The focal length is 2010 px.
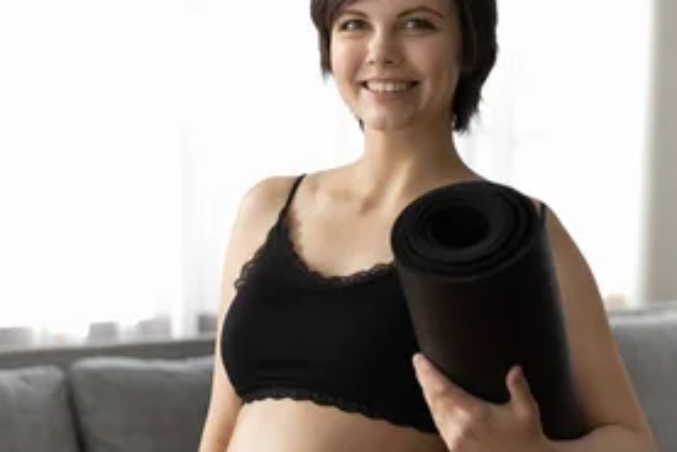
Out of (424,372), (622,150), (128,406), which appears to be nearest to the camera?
(424,372)

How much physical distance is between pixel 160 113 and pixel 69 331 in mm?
522

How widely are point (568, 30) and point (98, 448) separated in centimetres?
203

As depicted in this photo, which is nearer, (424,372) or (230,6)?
(424,372)

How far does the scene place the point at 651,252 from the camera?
526 centimetres

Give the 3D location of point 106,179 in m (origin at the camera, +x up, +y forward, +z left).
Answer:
(0.10, 4.38, 0.51)

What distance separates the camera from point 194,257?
177 inches

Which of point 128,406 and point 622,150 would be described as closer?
point 128,406

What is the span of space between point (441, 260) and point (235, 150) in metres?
3.24

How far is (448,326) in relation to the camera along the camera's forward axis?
4.56 ft

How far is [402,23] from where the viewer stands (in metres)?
1.64

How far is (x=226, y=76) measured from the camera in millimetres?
4562

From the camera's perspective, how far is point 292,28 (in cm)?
463

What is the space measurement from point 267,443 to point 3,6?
2732mm

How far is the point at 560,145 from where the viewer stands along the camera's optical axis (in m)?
5.14

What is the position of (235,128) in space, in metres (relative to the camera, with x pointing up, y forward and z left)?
(0.22, 4.58, 0.23)

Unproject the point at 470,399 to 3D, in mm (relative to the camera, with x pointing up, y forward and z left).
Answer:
(-123, 1420, -93)

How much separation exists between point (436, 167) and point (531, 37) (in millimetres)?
3424

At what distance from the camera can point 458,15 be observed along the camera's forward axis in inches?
65.2

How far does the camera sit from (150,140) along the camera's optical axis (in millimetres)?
4445

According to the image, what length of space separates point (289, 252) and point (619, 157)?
365cm

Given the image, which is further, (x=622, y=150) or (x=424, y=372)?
(x=622, y=150)

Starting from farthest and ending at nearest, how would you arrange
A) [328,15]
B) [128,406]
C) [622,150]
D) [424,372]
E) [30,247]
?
[622,150] → [30,247] → [128,406] → [328,15] → [424,372]
